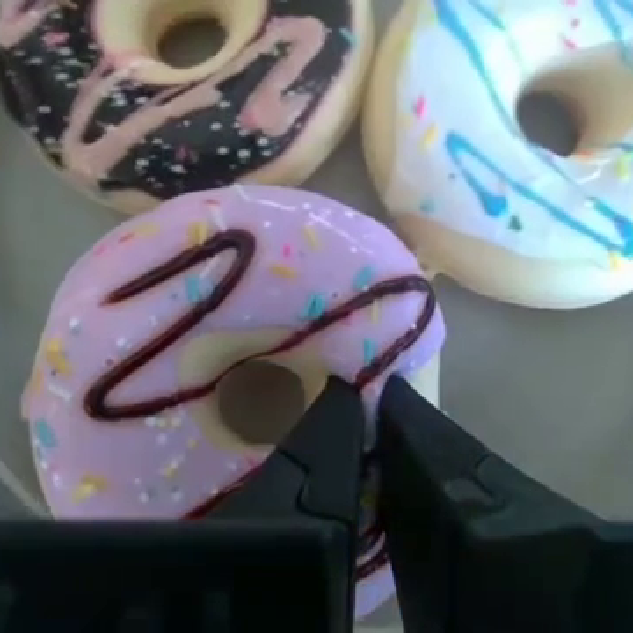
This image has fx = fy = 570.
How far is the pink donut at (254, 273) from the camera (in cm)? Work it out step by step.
True span ~ 7.3 cm
Opposite edges: (33, 433), (404, 249)
Span in pixels = sqrt((404 - 33)**2 + (433 - 249)**2) = 414 px
Depth = focal length * true span / span in pixels = 570 * 7.3 / 414 = 10.1 cm
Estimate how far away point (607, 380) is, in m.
0.133
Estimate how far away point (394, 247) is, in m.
0.106
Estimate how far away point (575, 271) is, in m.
0.113
